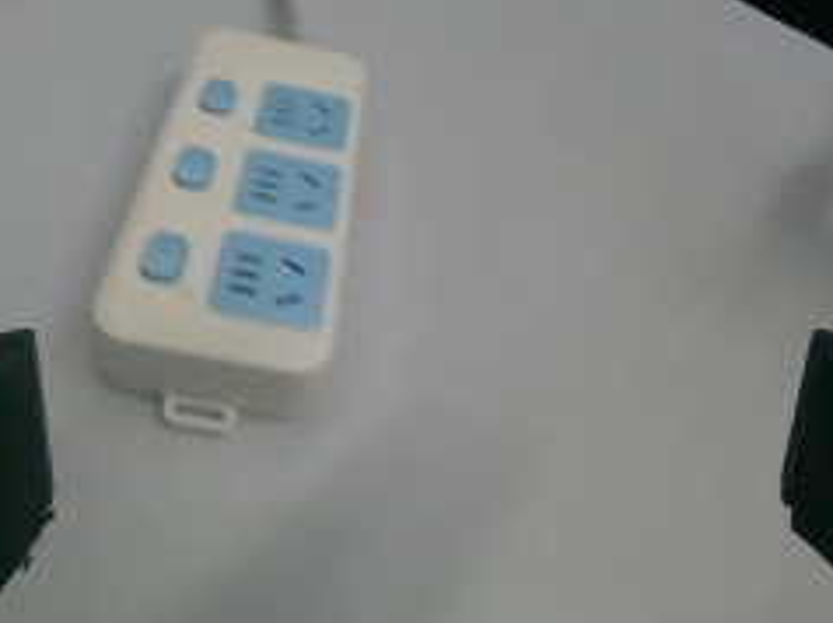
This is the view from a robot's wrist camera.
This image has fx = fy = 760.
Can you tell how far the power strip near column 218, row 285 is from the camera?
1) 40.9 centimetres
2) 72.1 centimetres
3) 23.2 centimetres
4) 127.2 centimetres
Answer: 3
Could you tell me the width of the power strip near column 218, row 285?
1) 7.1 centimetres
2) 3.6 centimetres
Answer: 1
